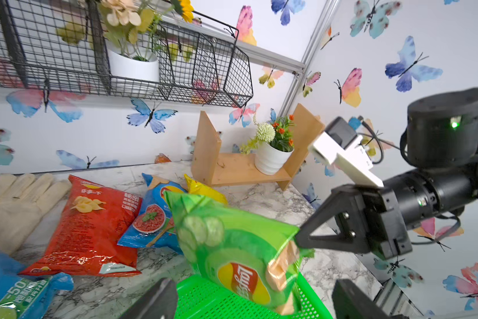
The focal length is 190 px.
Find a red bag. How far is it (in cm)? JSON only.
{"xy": [100, 211], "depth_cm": 39.6}
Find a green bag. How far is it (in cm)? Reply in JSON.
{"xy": [239, 247], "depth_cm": 21.8}
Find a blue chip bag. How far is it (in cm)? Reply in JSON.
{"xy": [152, 232], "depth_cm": 41.3}
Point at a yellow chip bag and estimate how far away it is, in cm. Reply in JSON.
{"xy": [194, 185], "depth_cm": 51.5}
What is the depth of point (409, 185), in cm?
20.9
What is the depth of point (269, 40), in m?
0.681
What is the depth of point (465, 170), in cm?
19.9
